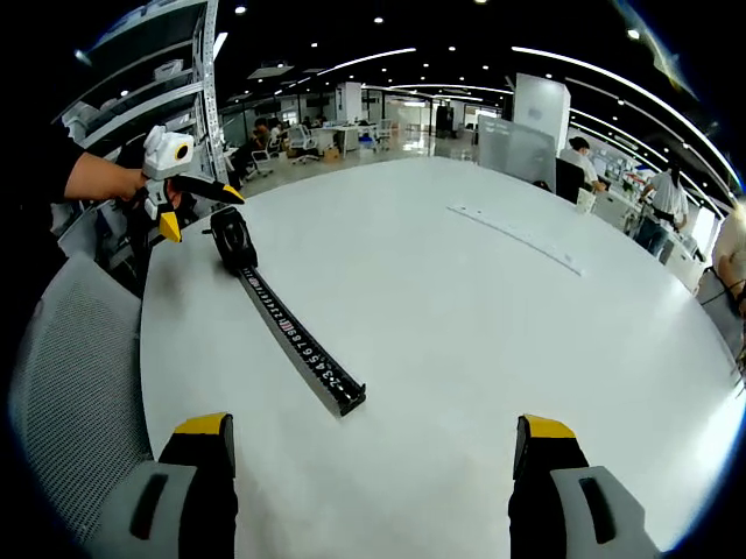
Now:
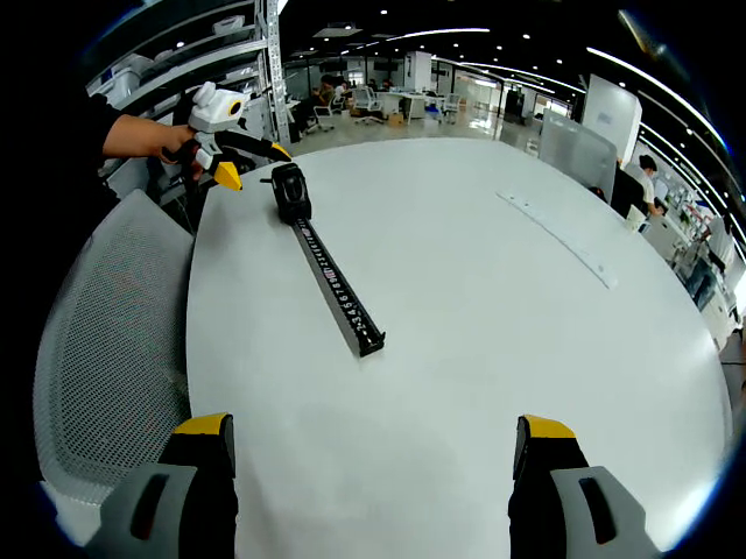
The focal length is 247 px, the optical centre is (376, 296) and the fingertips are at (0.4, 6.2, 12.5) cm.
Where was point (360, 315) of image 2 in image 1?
[331, 368]
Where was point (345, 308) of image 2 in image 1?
[312, 362]
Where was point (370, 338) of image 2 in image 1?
[348, 394]
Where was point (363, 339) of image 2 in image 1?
[340, 396]
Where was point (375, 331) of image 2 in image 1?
[353, 383]
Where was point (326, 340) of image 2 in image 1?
[296, 398]
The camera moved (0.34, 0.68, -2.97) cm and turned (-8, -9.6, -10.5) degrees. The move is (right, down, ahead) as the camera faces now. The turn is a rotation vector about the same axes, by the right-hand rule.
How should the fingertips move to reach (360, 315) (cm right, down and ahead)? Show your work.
Same point in image 1: (331, 368)
Lens distortion: small
Corrected for the turn = (331, 368) rotated by (8, 9.6, 10.5) degrees = (365, 326)
Shift in y = 326 - 315 = 11 px
Pixels from centre = 326 - 296 = 30 px
Depth = (focal length * move down - pixels from centre * move ahead) / shift = (247 * 0.68 - 30 * (-2.97)) / 11 = (167.96 - (-89.1)) / 11 = 257.06 / 11 = 23.4 cm
Right of the camera = (x - centre x) * depth / focal length = (360 - 376) * 23.4 / 247 = -1.5 cm
Down from the camera = (y - centre y) * depth / focal length = (315 - 296) * 23.4 / 247 = 1.8 cm
Offset = (right, down, depth) - fingertips = (-1.5, 1.8, 23.4) - (0.4, 6.2, 12.5) = (-1.9, -4.4, 10.9) cm
Between the fingers? no
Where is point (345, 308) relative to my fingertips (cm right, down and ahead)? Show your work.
Same point in image 1: (312, 362)
Lens distortion: small
Corrected for the turn = (312, 362) rotated by (8, 9.6, 10.5) degrees = (348, 317)
Shift in y = 317 - 308 = 9 px, too small to triangulate
Depth ≈ 24.0 cm
Right of the camera = (x - centre x) * depth / focal length = (345 - 376) * 24.0 / 247 = -3.0 cm
Down from the camera = (y - centre y) * depth / focal length = (308 - 296) * 24.0 / 247 = 1.2 cm
Offset = (right, down, depth) - fingertips = (-3.0, 1.2, 24.0) - (0.4, 6.2, 12.5) = (-3.4, -5.0, 11.5) cm
Between the fingers? no
